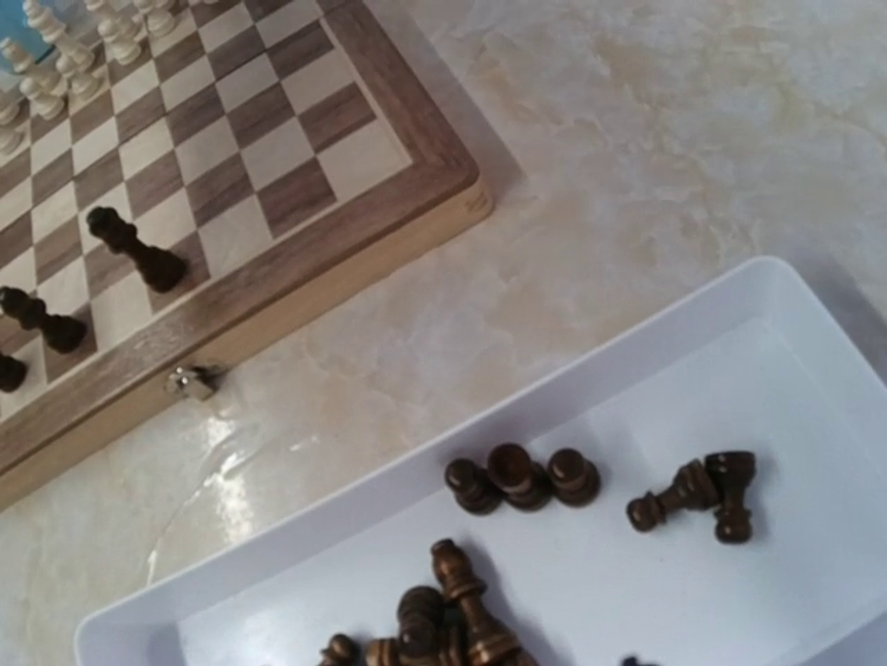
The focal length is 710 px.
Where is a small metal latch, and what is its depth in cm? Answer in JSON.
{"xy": [196, 382], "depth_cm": 27.9}
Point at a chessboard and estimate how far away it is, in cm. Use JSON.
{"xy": [272, 146], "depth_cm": 30.6}
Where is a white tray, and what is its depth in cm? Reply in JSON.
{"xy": [746, 366], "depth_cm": 22.4}
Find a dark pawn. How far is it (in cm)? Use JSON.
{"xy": [161, 269], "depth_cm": 28.1}
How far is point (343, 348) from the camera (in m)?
0.278
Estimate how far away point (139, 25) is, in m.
0.398
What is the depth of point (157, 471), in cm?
28.1
